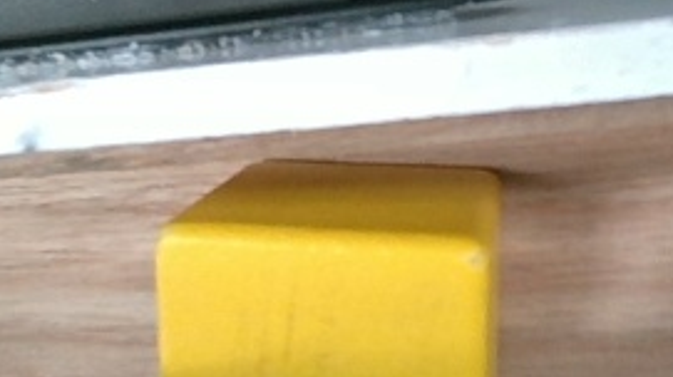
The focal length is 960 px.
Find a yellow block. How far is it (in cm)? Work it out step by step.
Location: (326, 291)
Edge pixels: (162, 352), (492, 363)
Size in pixels = √((492 - 162)² + (363 - 352)²) = 330 px
Real size ≈ 4.7 cm
Depth = focal length · real size / size in pixels = 960 · 4.7 / 330 = 13.7 cm
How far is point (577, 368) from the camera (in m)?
0.18
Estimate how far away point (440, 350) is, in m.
0.13
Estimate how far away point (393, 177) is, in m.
0.17
